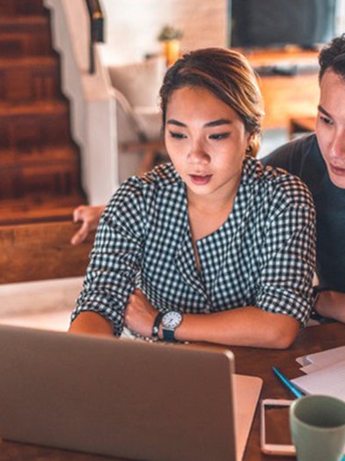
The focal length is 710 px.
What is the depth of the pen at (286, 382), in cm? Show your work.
Edges: (272, 368), (302, 397)
Physical span parallel to the image plane ≈ 6.8 cm
Span in the image = √((302 − 272)² + (397 − 368)²) = 42 px
Distance = focal length × physical span / span in the image = 710 × 6.8 / 42 = 115.0 cm
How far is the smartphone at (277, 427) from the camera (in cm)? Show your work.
Edges: (277, 399), (277, 456)
Physical span parallel to the image plane ≈ 8.5 cm
Span in the image = 456 − 399 = 57 px
Distance = focal length × physical span / span in the image = 710 × 8.5 / 57 = 105.9 cm
